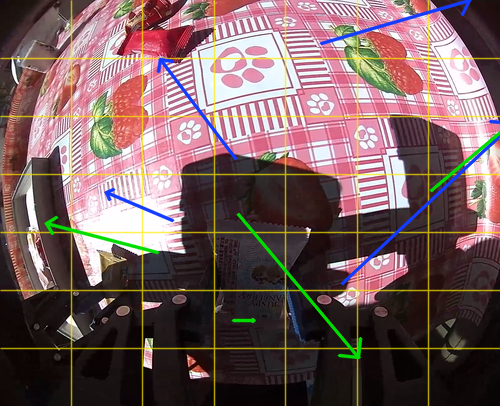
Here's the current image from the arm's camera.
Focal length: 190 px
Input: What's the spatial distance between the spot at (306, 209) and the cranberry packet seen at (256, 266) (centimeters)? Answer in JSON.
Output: {"value_cm": 5.8}
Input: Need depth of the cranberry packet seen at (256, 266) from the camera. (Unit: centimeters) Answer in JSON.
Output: {"value_cm": 10.7}
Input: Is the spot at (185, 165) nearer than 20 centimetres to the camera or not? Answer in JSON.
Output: {"value": true}
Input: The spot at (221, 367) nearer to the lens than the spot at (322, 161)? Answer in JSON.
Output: {"value": false}
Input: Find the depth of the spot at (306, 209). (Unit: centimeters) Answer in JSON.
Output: {"value_cm": 13.8}
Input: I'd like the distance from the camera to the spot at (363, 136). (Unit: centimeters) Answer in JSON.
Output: {"value_cm": 12.3}
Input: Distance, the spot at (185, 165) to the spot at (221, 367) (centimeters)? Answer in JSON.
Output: {"value_cm": 22.3}
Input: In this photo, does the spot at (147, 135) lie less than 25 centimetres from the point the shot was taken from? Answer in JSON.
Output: {"value": true}
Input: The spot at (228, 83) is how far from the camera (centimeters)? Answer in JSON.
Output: {"value_cm": 13.0}
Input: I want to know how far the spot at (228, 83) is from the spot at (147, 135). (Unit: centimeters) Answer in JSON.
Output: {"value_cm": 8.3}
